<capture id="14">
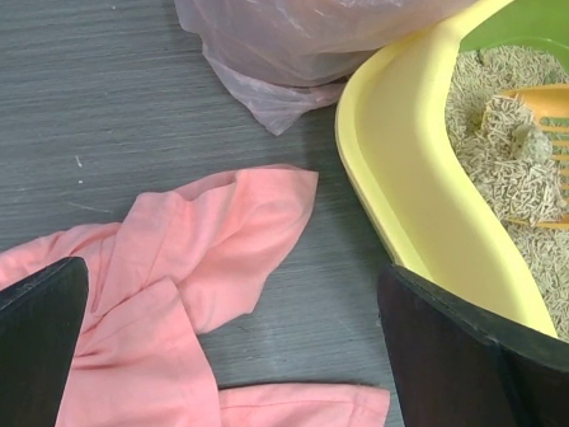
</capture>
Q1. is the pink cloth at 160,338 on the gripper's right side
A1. nope

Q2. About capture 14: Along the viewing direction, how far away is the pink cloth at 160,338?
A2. 0.354m

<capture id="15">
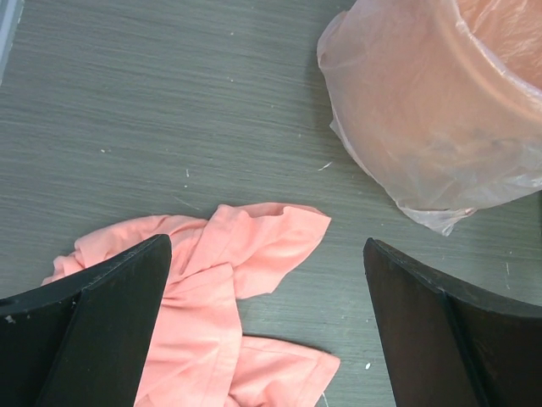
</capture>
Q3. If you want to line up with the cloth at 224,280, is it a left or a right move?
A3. left

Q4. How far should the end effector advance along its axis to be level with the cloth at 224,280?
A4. 0.091m

